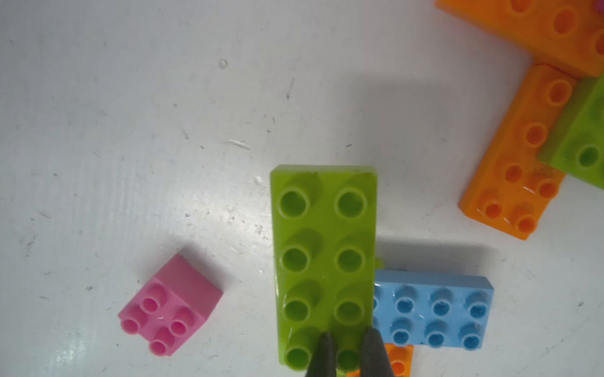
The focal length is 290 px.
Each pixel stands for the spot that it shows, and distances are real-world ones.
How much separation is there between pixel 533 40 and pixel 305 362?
0.423ft

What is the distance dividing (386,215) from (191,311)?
10.1 cm

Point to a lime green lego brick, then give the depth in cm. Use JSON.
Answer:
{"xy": [323, 262], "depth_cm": 8.5}

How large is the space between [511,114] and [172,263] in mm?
165

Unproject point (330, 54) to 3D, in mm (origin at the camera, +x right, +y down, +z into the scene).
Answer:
(12, -51, 116)

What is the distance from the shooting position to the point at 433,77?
0.381ft

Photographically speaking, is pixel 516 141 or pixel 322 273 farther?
pixel 516 141

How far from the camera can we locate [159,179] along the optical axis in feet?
0.458

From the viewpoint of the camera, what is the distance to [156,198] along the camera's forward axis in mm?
143

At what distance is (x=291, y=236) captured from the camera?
84 mm

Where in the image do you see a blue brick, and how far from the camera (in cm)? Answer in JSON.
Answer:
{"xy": [432, 314], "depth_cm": 13.3}

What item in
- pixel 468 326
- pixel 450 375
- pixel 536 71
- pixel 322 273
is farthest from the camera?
pixel 450 375

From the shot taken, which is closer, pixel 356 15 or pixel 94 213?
pixel 356 15

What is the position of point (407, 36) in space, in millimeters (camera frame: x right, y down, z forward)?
(43, -57, 112)

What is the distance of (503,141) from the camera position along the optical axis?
0.384ft

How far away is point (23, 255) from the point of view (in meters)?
0.162

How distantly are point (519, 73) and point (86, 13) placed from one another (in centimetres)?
17.7

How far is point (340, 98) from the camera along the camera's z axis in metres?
0.122

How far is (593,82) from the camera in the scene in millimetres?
103
